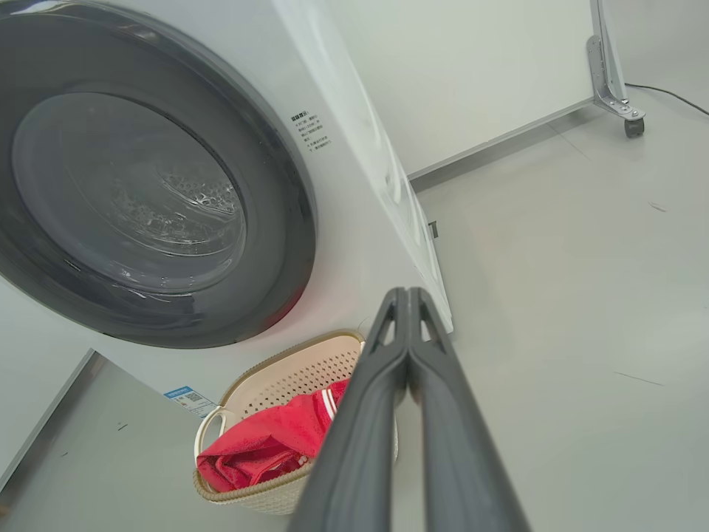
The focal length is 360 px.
> What depth would a depth sensor at the camera report for the point at (663, 162)? (Unit: centimeters) Leave out the unit.
70
> The point at (369, 220) and the point at (549, 72): which is further from the camera?
point at (549, 72)
> Hey, which is nearer the camera, the point at (138, 497) or the point at (450, 65)?
point at (138, 497)
> Can you tell if the point at (703, 263) is more than 100cm away from the camera? (yes/no)
No
> Let me know the depth of the point at (501, 111). (Unit: centimeters) Leave out the unit.
94
> If I drew a straight line from the point at (549, 72) to the point at (369, 220), how long would it be? (Unit: centimeters) Leave out the unit.
75
